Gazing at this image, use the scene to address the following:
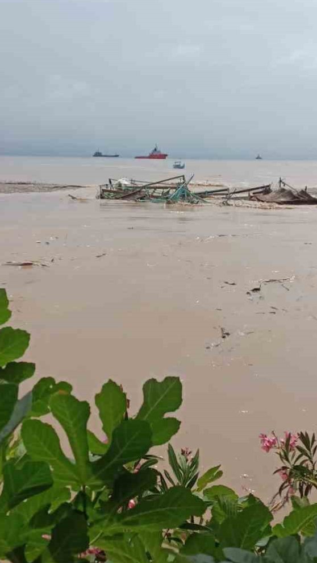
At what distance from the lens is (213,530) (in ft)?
2.16

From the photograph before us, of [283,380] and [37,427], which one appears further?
[283,380]

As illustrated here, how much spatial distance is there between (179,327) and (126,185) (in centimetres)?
2165

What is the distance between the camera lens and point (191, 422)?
3.59 m

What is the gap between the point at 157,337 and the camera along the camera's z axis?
5163 mm

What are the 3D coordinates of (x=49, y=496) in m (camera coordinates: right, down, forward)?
(-0.11, 0.22, 0.58)

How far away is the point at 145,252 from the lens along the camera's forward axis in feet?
32.8

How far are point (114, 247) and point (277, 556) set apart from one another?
1020cm

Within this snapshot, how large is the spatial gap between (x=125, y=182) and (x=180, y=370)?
2309 cm

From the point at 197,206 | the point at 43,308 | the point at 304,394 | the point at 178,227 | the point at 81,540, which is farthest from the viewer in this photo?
the point at 197,206

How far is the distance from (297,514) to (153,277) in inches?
274

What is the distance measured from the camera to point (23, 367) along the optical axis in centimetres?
57

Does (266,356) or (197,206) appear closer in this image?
(266,356)

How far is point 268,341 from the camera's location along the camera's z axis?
16.5 feet

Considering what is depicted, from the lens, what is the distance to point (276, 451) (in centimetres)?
177

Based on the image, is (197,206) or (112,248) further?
(197,206)

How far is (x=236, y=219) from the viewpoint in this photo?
662 inches

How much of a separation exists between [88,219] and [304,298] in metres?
11.0

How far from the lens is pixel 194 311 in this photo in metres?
5.94

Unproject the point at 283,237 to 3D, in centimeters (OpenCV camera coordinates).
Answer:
(278, -97, 1206)

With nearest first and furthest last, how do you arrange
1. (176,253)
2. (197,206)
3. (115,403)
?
(115,403) < (176,253) < (197,206)

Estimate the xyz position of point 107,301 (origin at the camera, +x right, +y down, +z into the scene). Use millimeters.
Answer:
(-595, 227, 6427)

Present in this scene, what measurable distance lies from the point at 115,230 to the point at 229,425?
10409 millimetres
